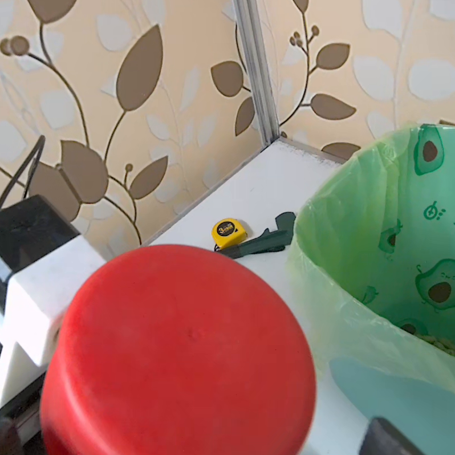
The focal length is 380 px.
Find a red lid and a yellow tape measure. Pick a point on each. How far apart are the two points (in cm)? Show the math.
Red lid: at (182, 384), depth ≈ 8.5 cm
Yellow tape measure: at (227, 232), depth ≈ 73.1 cm
Offset across the image ≈ 8.4 cm
Depth offset = 73.1 − 8.5 = 64.6 cm
Straight-line distance = √(offset across the image² + depth offset²) = √(8.4² + 64.6²) = 65.1 cm
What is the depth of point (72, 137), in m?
0.702
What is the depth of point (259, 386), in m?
0.087
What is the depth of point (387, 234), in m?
0.448
